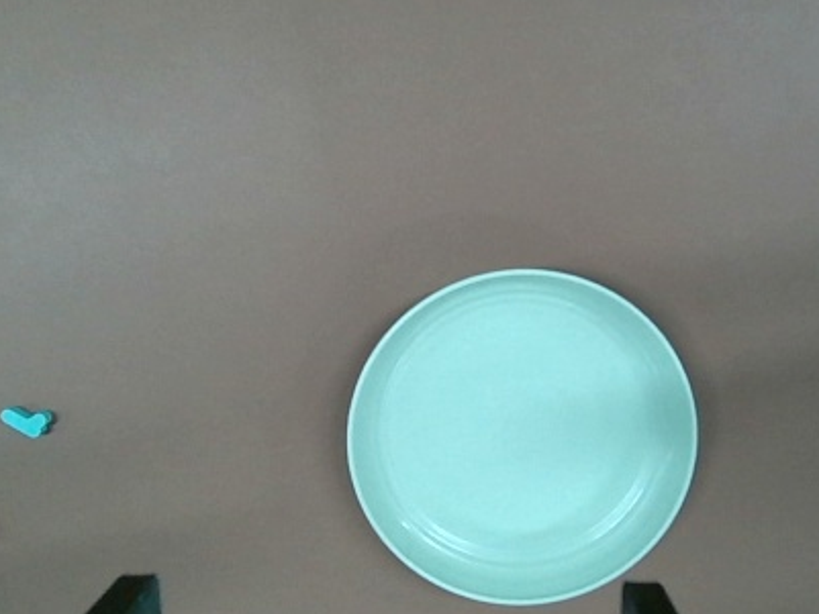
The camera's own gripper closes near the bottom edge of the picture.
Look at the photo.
Is the blue plate located at [523, 429] inside 20 cm of the manipulator's finger tips?
Nope
